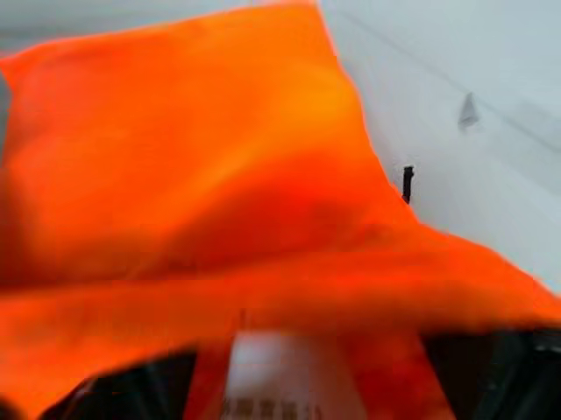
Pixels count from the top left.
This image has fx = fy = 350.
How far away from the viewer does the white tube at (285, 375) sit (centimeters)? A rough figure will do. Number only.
8
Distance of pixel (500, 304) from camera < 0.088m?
yep
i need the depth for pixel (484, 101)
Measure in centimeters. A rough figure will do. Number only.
18
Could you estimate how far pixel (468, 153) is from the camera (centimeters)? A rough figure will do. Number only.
16
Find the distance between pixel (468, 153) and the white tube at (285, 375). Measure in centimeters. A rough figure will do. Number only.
13
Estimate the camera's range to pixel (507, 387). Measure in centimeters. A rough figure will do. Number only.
6
